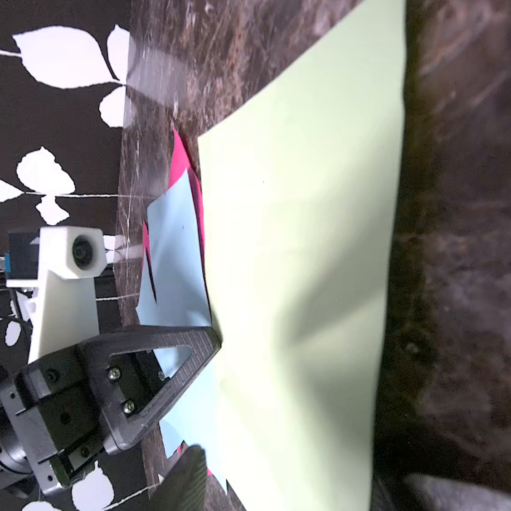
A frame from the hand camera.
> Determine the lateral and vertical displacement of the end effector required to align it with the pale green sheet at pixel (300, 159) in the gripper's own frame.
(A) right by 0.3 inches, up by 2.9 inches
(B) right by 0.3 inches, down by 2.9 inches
(A) right by 0.3 inches, up by 2.9 inches
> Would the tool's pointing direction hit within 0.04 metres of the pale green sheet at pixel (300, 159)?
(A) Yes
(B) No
(B) No
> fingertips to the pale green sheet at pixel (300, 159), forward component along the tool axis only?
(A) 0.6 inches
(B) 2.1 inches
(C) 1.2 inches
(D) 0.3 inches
(B) 2.1 inches
